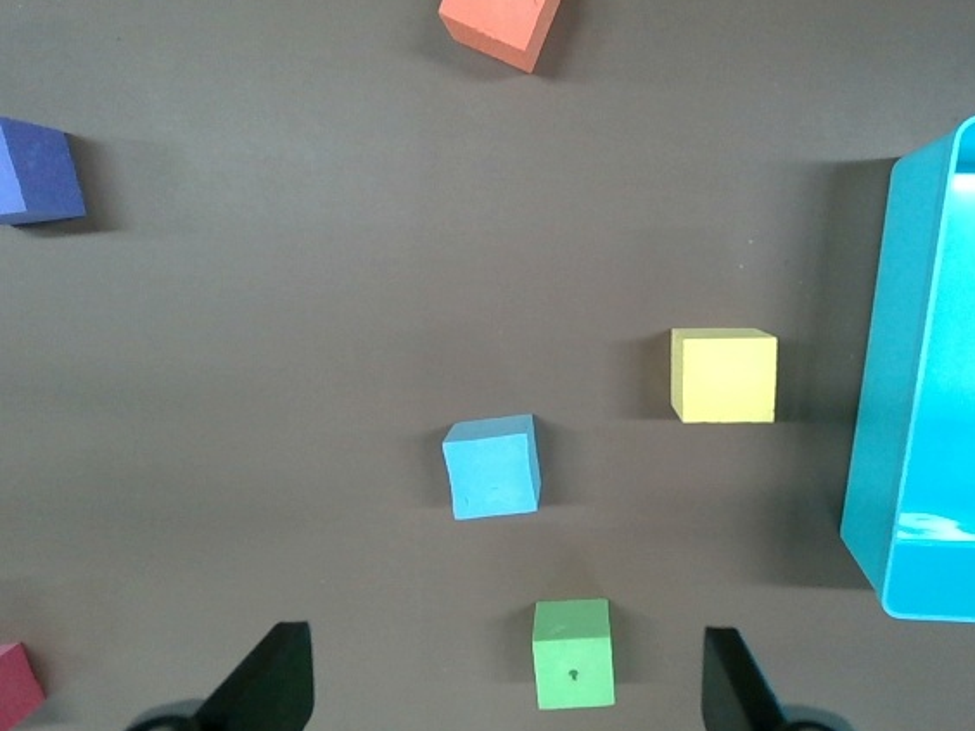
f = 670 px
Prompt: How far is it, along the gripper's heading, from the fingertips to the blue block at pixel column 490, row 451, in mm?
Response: About 310 mm, forward only.

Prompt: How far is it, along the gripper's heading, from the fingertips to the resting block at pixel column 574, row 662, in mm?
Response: About 333 mm, forward only.

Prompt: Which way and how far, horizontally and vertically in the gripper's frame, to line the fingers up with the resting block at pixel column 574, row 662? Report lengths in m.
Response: The sideways and vertical offset from the gripper's axis to the resting block at pixel column 574, row 662 is 0.027 m to the right and 0.185 m down.

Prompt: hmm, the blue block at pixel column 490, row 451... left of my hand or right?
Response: Left, that's it.

